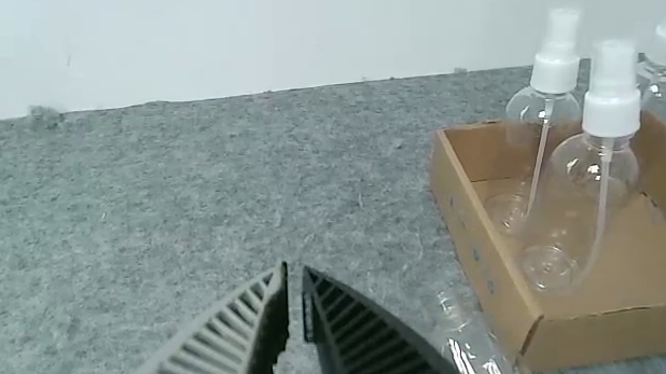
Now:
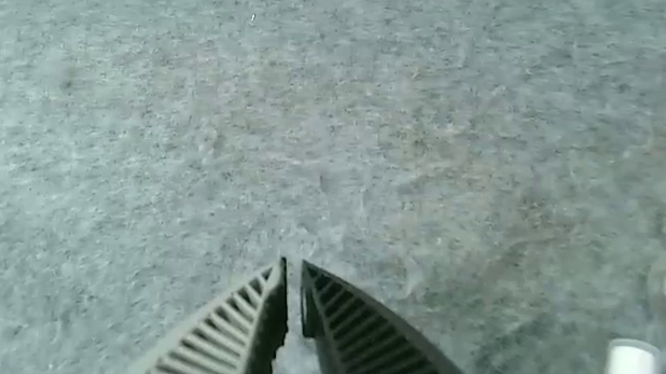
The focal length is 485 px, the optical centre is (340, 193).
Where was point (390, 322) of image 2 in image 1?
on the gripper
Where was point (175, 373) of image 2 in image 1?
on the gripper
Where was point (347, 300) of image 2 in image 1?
on the gripper
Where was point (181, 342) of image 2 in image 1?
on the gripper
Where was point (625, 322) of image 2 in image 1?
out of view
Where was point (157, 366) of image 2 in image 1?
on the gripper
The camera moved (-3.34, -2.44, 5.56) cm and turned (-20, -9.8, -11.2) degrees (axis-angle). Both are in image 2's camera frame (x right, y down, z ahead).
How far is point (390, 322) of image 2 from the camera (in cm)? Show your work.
Same point in image 1: it moves with the camera, so can't triangulate
Estimated depth: about 10.3 cm
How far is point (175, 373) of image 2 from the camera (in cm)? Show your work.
Same point in image 1: it moves with the camera, so can't triangulate
Estimated depth: about 8.9 cm
